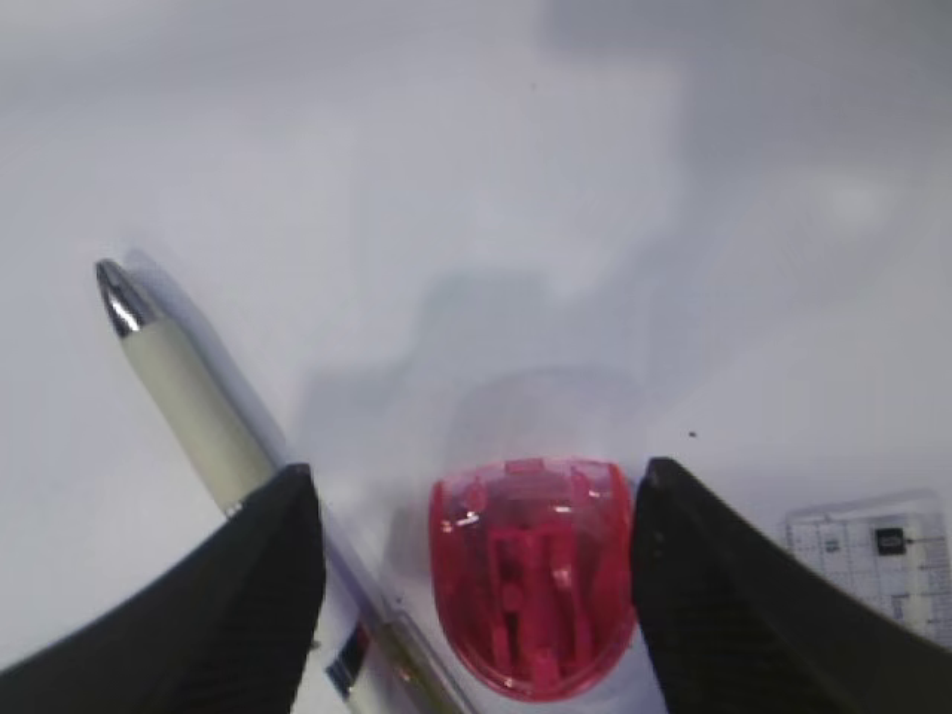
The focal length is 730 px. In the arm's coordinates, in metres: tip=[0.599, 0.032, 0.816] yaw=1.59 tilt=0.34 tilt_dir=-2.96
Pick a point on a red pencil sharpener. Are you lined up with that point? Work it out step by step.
Red pencil sharpener: at (533, 589)
Spot straight below the gripper: (476, 445)
Offset right in the picture: about 0.011 m
Offset up in the picture: about -0.022 m
Picture right, in the arm's axes = (cos(yaw), sin(yaw)) = (cos(1.59), sin(1.59)) = (-0.019, 1.000)
Picture up, in the arm's axes = (-sin(yaw), cos(yaw)) = (-1.000, -0.019)
Move = offset right * picture right + offset up * picture up = 0.011 * (-0.019, 1.000) + (-0.022) * (-1.000, -0.019) = (0.022, 0.011) m
Goal = tip + move = (0.599, 0.032) + (0.022, 0.011) = (0.621, 0.043) m
Distance to move = sqrt(0.022^2 + 0.011^2) = 0.025 m
Lined up (within 0.02 m)? 0.025 >= 0.02, so no
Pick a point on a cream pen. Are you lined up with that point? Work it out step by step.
Cream pen: at (186, 394)
Spot straight below the gripper: (476, 445)
Offset right in the picture: about -0.055 m
Offset up in the picture: about 0.012 m
Picture right, in the arm's axes = (cos(yaw), sin(yaw)) = (cos(1.59), sin(1.59)) = (-0.019, 1.000)
Picture up, in the arm's axes = (-sin(yaw), cos(yaw)) = (-1.000, -0.019)
Move = offset right * picture right + offset up * picture up = -0.055 * (-0.019, 1.000) + 0.012 * (-1.000, -0.019) = (-0.011, -0.055) m
Goal = tip + move = (0.599, 0.032) + (-0.011, -0.055) = (0.588, -0.023) m
Distance to move = sqrt((-0.011)^2 + (-0.055)^2) = 0.056 m
Lined up (within 0.02 m)? 0.056 >= 0.02, so no
